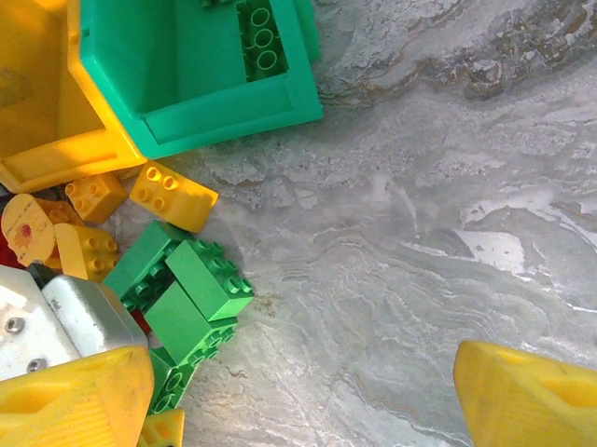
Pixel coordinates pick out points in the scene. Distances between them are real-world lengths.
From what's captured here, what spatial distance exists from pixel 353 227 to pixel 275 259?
0.175 feet

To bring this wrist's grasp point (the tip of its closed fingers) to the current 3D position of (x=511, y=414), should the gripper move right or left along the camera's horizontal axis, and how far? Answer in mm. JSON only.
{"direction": "right", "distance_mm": 40}

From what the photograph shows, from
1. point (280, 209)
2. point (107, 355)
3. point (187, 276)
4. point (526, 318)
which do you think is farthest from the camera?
point (280, 209)

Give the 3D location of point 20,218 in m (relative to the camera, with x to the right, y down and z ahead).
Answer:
(-0.207, -0.004, 0.267)

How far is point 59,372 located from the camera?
0.07m

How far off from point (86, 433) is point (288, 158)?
0.19 m

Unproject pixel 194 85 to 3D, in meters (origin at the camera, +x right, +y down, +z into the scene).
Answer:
(-0.078, -0.103, 0.268)

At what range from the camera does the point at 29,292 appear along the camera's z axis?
0.429 ft

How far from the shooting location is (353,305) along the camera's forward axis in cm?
21.3

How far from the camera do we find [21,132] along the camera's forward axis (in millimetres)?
276

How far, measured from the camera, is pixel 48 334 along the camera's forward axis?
0.405 feet

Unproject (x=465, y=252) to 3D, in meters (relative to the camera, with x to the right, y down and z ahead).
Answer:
(0.090, 0.016, 0.197)

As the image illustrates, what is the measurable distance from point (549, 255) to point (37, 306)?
0.749ft

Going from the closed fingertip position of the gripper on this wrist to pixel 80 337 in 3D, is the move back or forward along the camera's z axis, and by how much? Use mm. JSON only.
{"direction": "forward", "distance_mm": 31}

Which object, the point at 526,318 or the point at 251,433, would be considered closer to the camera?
the point at 526,318

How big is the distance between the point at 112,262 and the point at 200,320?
0.318ft

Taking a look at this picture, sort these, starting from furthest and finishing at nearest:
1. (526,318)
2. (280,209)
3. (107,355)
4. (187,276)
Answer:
1. (280,209)
2. (187,276)
3. (526,318)
4. (107,355)

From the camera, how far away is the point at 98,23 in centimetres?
20.2

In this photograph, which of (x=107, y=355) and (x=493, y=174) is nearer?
(x=107, y=355)

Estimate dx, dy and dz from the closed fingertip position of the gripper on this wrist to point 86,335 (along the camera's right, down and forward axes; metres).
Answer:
(-0.075, 0.003, 0.031)

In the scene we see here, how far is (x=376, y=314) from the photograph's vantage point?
0.21 m

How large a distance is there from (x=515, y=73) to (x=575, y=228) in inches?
3.58

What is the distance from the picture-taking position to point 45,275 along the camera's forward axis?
0.14 meters

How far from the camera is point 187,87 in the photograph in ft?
0.88

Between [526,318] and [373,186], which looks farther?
[373,186]

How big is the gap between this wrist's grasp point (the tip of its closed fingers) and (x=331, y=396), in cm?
13.4

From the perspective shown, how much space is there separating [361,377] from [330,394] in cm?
2.1
